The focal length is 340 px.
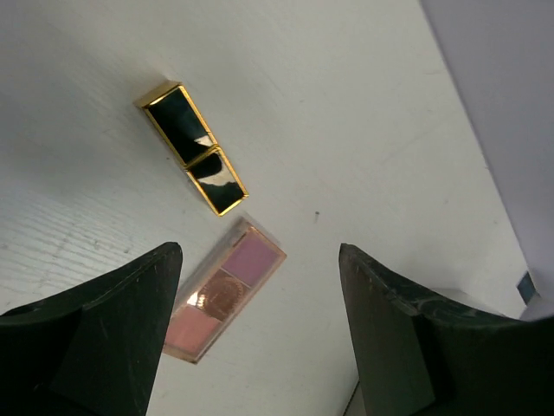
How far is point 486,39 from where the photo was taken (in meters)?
0.246

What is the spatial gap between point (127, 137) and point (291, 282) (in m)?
0.169

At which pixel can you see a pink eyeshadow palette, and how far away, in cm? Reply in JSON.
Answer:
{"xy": [223, 290], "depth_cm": 24.0}

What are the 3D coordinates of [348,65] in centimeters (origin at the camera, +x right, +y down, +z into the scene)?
(5.4, -10.1, 23.4)

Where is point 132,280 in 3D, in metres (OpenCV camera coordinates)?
(-0.040, 0.020, 0.099)

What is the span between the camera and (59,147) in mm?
166

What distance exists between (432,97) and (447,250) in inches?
7.51

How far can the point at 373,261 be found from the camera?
117mm

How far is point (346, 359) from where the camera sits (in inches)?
14.41

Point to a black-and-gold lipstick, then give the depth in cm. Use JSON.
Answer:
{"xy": [192, 149], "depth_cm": 17.8}

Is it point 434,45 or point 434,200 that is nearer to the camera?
point 434,45

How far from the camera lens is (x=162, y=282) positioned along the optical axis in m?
0.125

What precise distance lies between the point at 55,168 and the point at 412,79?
0.841ft

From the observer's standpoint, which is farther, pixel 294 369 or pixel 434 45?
pixel 294 369

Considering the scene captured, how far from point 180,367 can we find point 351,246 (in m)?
0.186

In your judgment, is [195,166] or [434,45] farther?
[434,45]

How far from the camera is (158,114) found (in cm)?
16.4

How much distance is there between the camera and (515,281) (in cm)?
53.7

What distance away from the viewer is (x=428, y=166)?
31.9cm
